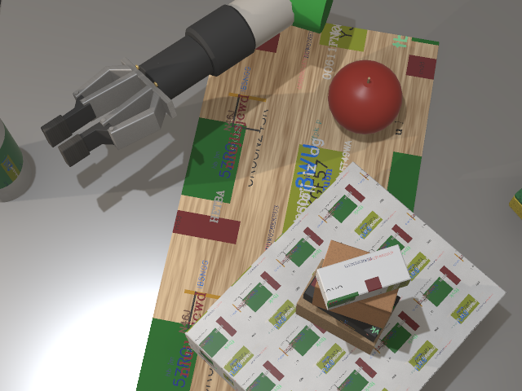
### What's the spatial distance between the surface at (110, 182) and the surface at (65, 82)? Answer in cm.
13.0 centimeters

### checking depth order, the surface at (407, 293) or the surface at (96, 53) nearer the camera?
the surface at (407, 293)

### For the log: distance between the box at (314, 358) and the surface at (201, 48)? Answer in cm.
31.2 centimeters

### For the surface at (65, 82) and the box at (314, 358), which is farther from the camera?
the surface at (65, 82)

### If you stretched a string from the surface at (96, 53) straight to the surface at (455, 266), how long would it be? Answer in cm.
46.4 centimeters

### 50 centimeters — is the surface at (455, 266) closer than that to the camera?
nope

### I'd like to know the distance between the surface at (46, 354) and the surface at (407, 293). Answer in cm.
36.8 centimeters

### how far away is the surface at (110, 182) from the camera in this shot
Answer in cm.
107.8 centimeters

